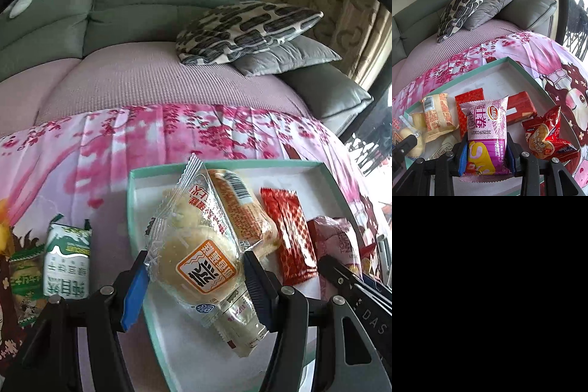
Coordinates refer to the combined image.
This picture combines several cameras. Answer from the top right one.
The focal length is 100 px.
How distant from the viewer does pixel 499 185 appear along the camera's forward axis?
111 millimetres

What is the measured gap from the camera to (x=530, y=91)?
0.601 feet

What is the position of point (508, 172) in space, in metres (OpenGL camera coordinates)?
(0.017, -0.067, -0.074)

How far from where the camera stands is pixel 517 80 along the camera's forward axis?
205 millimetres

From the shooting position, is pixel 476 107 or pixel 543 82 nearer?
pixel 476 107

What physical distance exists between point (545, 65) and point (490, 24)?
0.356 metres

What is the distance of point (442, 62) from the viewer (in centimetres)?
31.8

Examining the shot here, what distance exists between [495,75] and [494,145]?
6.64 inches

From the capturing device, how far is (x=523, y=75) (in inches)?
7.56

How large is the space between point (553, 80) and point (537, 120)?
0.119m

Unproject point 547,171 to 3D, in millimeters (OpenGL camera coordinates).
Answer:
(48, -57, -57)

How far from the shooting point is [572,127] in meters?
0.133

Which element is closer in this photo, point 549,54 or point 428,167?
point 428,167

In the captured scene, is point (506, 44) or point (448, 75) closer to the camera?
point (448, 75)

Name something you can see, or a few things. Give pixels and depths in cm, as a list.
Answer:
- pink-purple swiss roll packet (485,123): 9.2 cm
- red biscuit pack (520,105): 14.9 cm
- red wafer packet (470,96): 19.2 cm
- red crinkled snack bag (543,137): 9.5 cm
- orange bread packet (437,111): 15.9 cm

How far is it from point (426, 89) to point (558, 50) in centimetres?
41.8

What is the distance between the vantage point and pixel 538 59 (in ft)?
0.778

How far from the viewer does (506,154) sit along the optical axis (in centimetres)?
8.3
